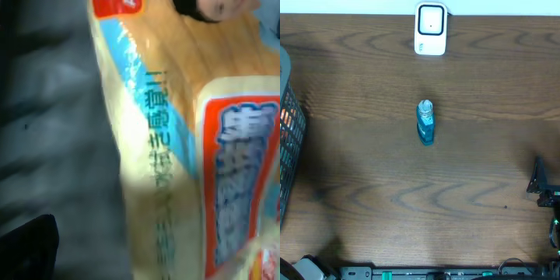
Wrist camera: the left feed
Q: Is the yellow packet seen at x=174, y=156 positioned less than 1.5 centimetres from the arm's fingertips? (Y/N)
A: N
